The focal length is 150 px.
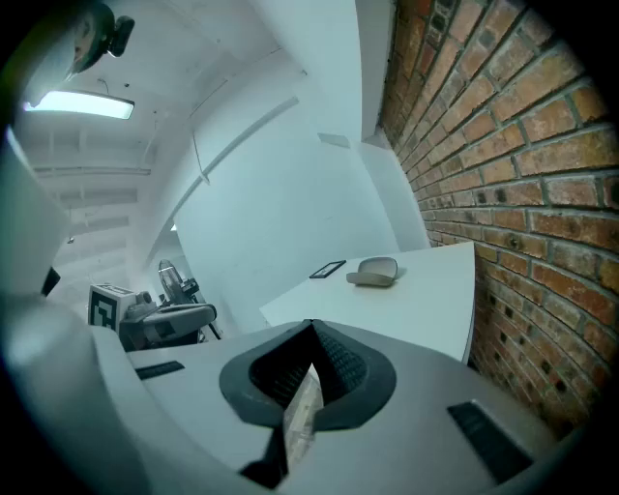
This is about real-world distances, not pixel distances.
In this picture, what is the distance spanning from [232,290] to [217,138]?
1.675 meters

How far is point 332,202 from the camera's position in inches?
39.90

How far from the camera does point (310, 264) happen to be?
114.7 centimetres

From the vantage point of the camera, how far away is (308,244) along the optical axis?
1122mm

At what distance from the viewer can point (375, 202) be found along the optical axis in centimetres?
92.3

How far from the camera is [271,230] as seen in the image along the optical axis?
1.199m

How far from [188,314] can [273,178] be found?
1171mm

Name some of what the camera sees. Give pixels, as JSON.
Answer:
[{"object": "case", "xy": [376, 273]}]

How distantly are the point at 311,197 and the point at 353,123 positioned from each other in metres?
0.563

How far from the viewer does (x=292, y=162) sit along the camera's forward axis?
104.1 centimetres

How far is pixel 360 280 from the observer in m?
0.460

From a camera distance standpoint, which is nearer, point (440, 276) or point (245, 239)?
point (440, 276)

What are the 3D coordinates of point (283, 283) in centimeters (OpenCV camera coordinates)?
(-24.1, 33.1, 126.1)

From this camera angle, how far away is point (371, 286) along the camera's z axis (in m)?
0.460

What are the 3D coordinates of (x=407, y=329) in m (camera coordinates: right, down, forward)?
(0.187, 0.160, 0.230)

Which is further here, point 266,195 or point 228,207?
point 228,207

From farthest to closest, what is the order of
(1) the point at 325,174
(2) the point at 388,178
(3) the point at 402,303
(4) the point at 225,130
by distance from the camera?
(4) the point at 225,130 → (1) the point at 325,174 → (2) the point at 388,178 → (3) the point at 402,303

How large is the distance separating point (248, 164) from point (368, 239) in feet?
3.942
